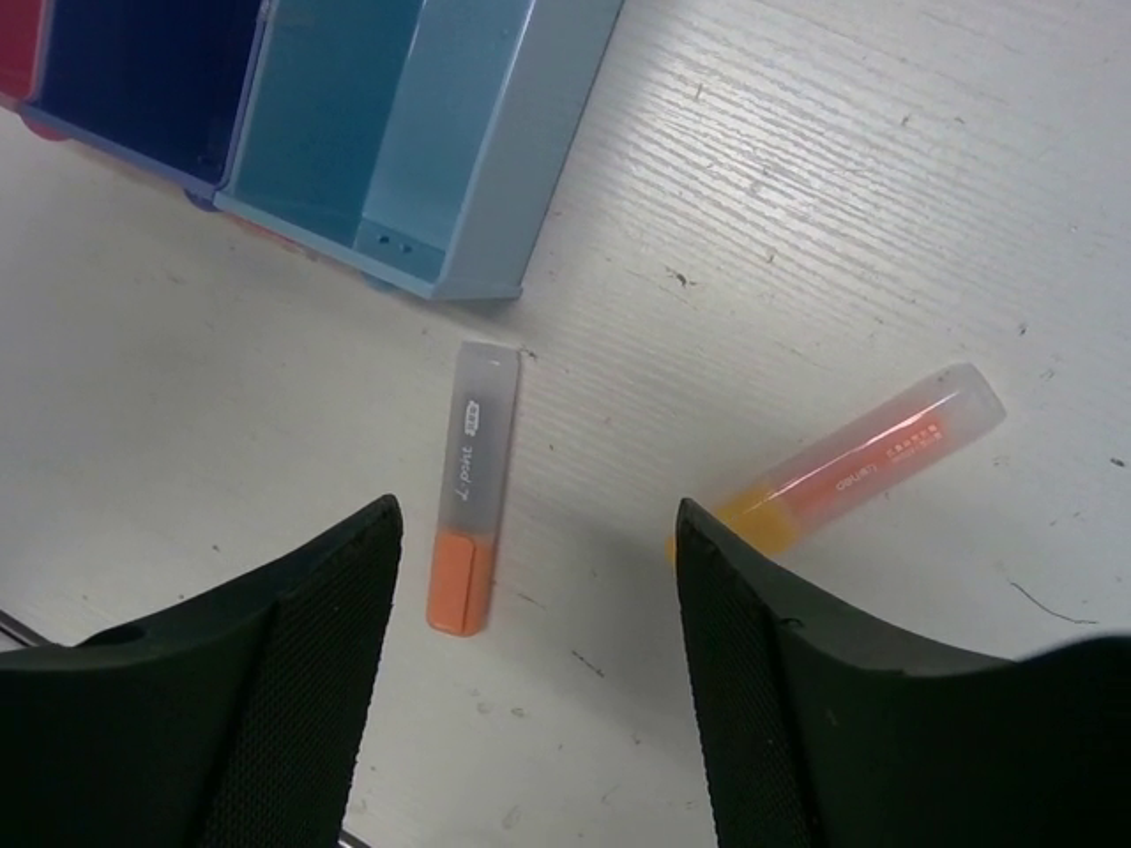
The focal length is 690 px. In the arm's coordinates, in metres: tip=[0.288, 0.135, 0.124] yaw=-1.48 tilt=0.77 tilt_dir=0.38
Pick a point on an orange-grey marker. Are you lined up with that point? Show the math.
Orange-grey marker: at (485, 396)
Where the gripper would land if lowered straight down: (628, 434)
Gap right in the image ~ -0.053 m
Gap up in the image ~ 0.014 m
Image right, in the arm's axes = (cos(yaw), sin(yaw)) = (cos(-1.48), sin(-1.48)) = (0.091, -0.996)
Image up, in the arm's axes = (-sin(yaw), cos(yaw)) = (0.996, 0.091)
Move = gap right * image right + gap up * image up = -0.053 * (0.091, -0.996) + 0.014 * (0.996, 0.091) = (0.009, 0.054) m
New position = tip + move = (0.288, 0.135) + (0.009, 0.054) = (0.297, 0.189) m
Distance to move = sqrt(0.009**2 + 0.054**2) = 0.055 m
Lined up (within 0.02 m)? 0.055 >= 0.02, so no
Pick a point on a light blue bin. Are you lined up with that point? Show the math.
Light blue bin: at (410, 124)
Where the gripper would land if lowered straight down: (628, 434)
Gap right in the image ~ -0.083 m
Gap up in the image ~ 0.113 m
Image right, in the arm's axes = (cos(yaw), sin(yaw)) = (cos(-1.48), sin(-1.48)) = (0.091, -0.996)
Image up, in the arm's axes = (-sin(yaw), cos(yaw)) = (0.996, 0.091)
Move = gap right * image right + gap up * image up = -0.083 * (0.091, -0.996) + 0.113 * (0.996, 0.091) = (0.105, 0.093) m
New position = tip + move = (0.288, 0.135) + (0.105, 0.093) = (0.393, 0.228) m
Distance to move = sqrt(0.105**2 + 0.093**2) = 0.140 m
Lined up (within 0.02 m)? 0.140 >= 0.02, so no
